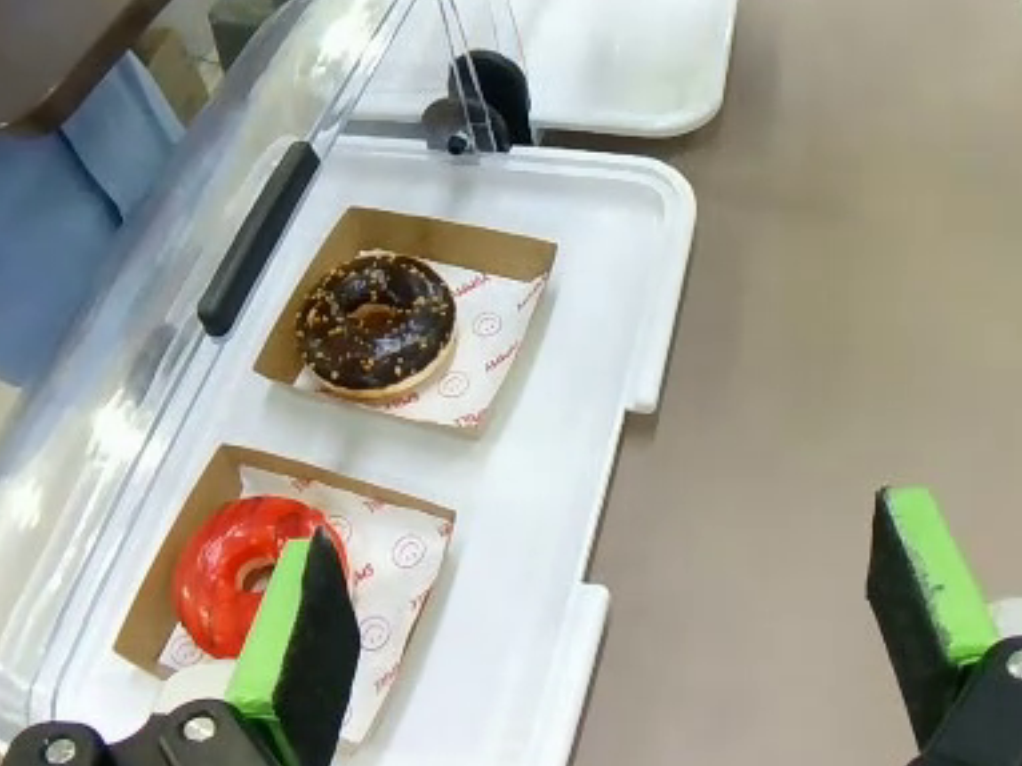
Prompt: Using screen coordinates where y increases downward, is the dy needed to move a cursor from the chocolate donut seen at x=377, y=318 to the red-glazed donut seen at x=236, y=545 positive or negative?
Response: positive

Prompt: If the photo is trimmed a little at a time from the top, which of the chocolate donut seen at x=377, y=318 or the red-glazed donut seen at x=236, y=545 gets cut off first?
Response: the chocolate donut

